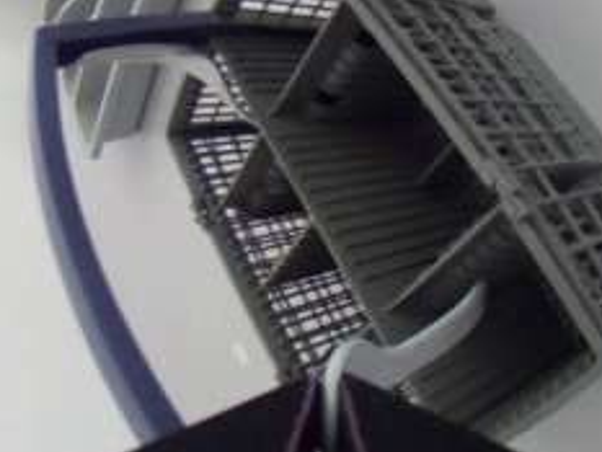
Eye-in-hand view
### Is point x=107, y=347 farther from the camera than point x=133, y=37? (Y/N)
N

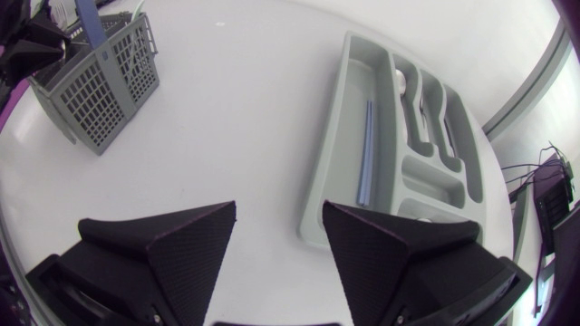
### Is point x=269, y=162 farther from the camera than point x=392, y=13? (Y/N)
N

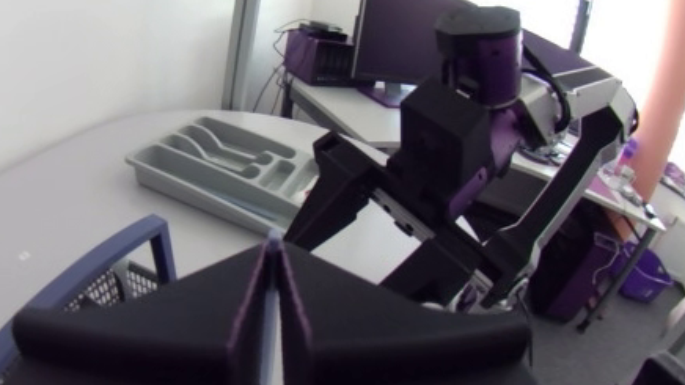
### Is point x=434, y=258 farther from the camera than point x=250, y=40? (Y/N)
N

